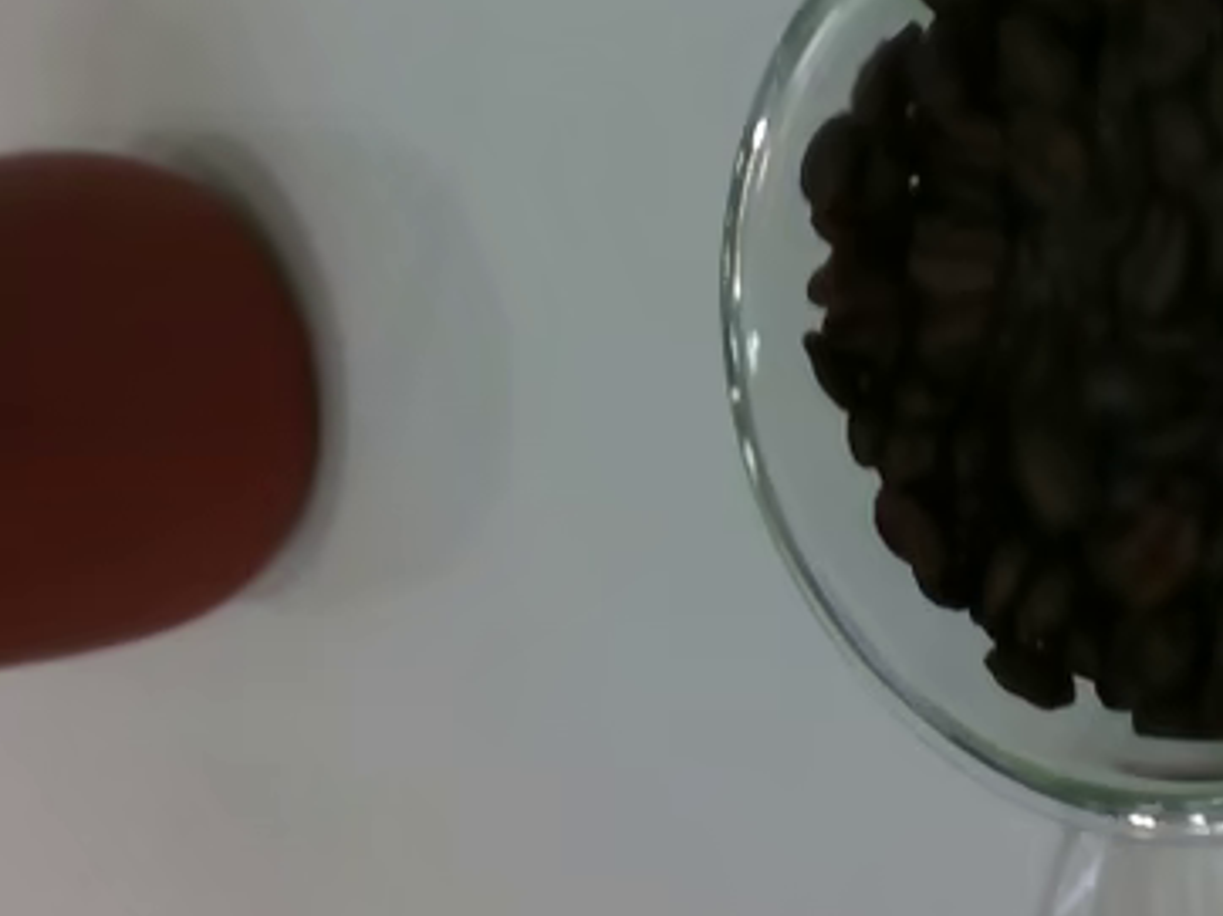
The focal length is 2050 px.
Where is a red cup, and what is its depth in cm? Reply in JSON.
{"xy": [55, 346], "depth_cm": 34.5}
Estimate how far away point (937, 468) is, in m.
0.203
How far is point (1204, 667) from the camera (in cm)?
18.7
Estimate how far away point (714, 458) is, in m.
0.322
